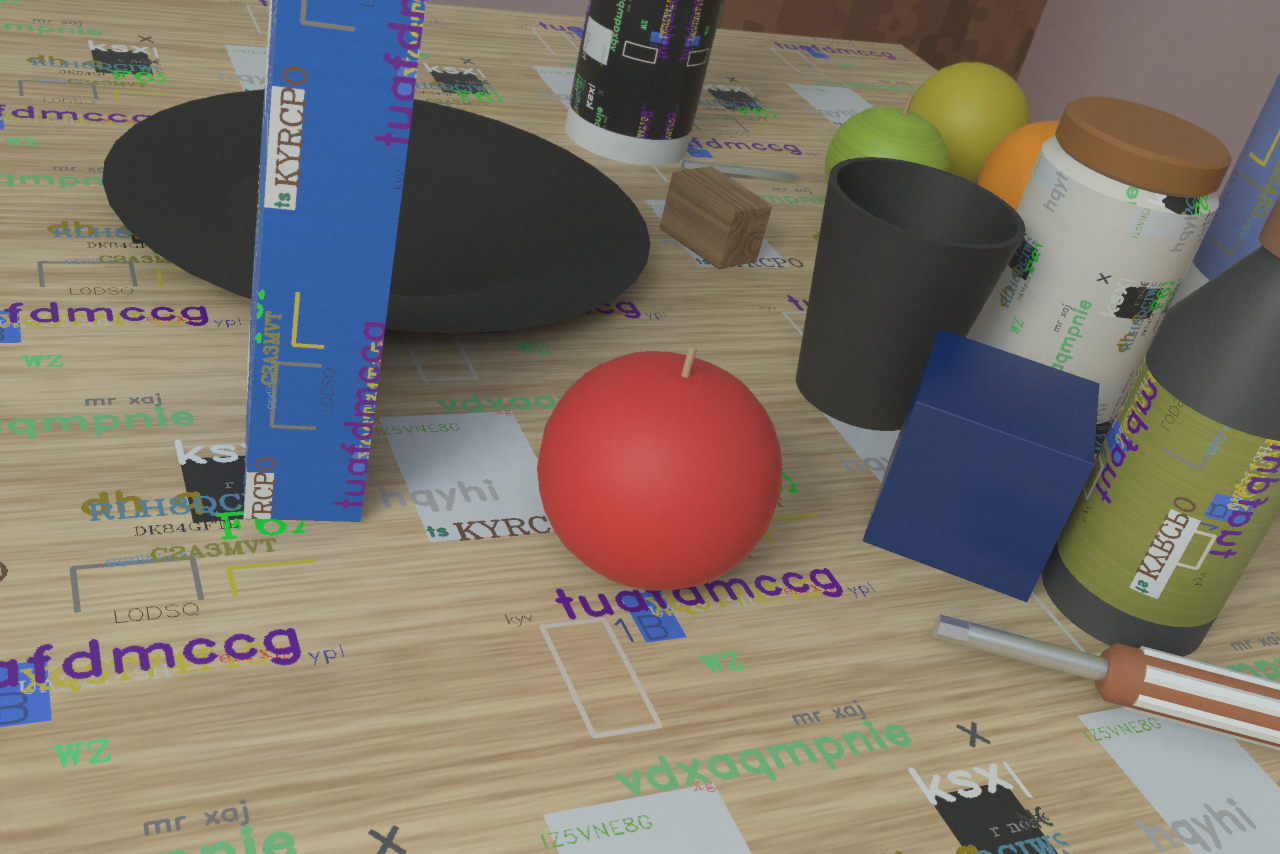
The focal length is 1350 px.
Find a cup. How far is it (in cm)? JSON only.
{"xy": [895, 282], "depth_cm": 50.4}
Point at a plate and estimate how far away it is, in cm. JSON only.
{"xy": [460, 222], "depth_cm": 61.7}
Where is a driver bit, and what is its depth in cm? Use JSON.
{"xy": [745, 172], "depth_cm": 74.2}
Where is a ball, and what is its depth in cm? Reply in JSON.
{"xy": [971, 112], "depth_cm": 75.2}
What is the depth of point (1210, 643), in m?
0.48
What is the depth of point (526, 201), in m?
0.65
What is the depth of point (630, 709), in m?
0.39
